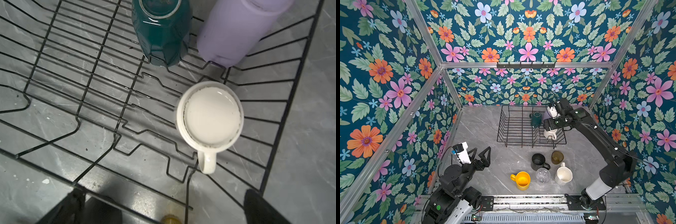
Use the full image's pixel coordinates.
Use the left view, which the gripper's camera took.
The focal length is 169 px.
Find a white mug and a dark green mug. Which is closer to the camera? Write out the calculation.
White mug: at (210, 115), depth ≈ 20.2 cm
Dark green mug: at (160, 18), depth ≈ 18.1 cm
Comparison: 18.1 < 20.2
Closer: dark green mug
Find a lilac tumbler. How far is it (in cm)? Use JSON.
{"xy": [246, 12], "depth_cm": 16.8}
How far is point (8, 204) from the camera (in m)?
0.32
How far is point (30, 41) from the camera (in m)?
0.34
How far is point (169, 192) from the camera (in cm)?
30.4
